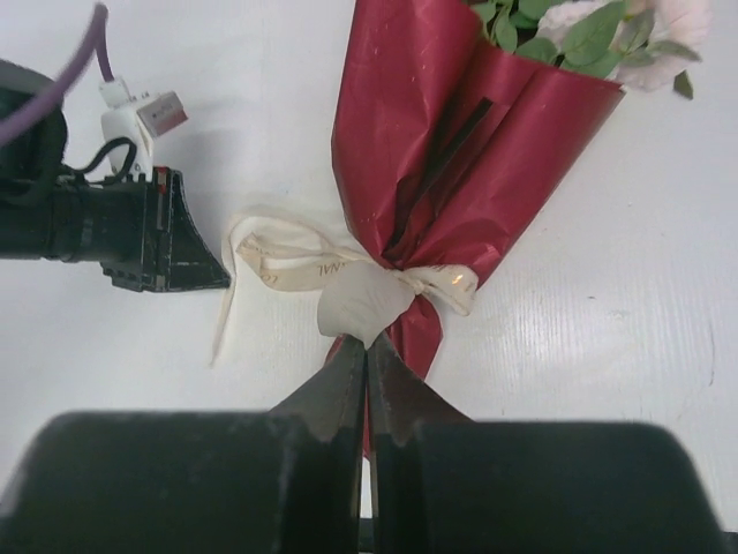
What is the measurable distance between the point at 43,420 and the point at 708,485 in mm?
612

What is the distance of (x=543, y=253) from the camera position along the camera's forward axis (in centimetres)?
37.8

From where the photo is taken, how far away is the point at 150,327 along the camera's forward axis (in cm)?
45.0

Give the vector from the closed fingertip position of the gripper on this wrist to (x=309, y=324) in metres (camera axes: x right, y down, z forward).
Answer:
(-0.055, 0.021, 0.267)

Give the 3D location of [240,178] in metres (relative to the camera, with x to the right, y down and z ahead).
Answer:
(-0.129, -0.104, 0.446)

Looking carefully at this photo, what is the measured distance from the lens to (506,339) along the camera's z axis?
378 millimetres

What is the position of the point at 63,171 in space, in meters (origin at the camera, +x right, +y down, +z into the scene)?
(-0.223, -0.081, 0.323)

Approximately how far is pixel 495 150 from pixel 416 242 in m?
0.093

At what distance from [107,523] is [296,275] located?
397mm

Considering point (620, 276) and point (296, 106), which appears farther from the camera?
point (296, 106)

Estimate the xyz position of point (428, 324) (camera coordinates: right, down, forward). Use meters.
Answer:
(0.046, 0.033, 0.354)

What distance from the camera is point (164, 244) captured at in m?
0.364

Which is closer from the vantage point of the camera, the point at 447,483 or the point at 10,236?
the point at 447,483

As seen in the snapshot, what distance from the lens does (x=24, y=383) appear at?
476 mm

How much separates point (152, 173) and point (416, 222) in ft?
0.683

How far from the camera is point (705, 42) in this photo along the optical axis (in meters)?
0.369

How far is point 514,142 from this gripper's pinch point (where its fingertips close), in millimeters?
245

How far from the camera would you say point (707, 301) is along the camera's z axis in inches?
13.72

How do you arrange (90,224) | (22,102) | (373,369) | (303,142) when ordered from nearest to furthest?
(373,369) < (22,102) < (90,224) < (303,142)

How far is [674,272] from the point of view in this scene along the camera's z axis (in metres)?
0.356

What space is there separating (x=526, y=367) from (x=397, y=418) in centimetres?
32.5

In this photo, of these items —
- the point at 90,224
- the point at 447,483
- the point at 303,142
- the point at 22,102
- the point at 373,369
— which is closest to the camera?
the point at 447,483

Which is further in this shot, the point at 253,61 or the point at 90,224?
the point at 253,61

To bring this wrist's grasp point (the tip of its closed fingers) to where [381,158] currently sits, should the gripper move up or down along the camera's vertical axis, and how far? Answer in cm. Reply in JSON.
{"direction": "up", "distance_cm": 10.6}

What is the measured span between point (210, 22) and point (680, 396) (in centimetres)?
56.4

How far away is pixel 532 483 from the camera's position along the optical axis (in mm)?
31

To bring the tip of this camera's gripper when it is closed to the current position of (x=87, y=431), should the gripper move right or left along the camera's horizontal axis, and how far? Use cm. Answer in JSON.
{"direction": "left", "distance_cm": 2.0}
